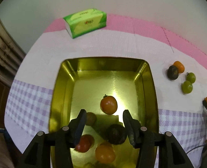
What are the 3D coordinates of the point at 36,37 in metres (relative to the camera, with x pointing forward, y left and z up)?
(0.480, 0.527, 0.374)

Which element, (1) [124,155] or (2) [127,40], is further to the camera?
(2) [127,40]

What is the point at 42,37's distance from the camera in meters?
0.288

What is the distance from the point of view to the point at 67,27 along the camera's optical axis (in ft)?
0.846

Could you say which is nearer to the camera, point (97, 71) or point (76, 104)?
point (76, 104)

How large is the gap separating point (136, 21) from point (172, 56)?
0.218m

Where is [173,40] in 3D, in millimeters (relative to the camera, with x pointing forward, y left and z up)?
(268, -307, 199)

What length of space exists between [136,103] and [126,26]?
0.285m

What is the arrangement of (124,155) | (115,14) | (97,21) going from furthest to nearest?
(115,14), (97,21), (124,155)

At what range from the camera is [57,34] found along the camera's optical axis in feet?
0.923

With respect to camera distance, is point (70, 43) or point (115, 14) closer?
point (70, 43)

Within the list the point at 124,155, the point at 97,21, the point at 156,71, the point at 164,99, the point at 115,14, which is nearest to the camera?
the point at 124,155

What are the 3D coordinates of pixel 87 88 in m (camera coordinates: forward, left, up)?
(0.186, 0.034, -0.010)

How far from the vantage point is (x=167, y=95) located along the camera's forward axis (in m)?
0.176

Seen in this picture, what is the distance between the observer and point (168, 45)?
25.1 cm

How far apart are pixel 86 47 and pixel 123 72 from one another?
5.13 inches

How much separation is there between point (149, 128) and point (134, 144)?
0.101m

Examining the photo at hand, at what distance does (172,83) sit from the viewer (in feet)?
0.622

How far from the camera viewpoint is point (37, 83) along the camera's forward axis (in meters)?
0.196

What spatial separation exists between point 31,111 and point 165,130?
32.6 cm

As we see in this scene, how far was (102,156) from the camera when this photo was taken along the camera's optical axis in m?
0.110

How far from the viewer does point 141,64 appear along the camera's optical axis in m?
0.165

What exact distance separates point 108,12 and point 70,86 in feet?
1.243
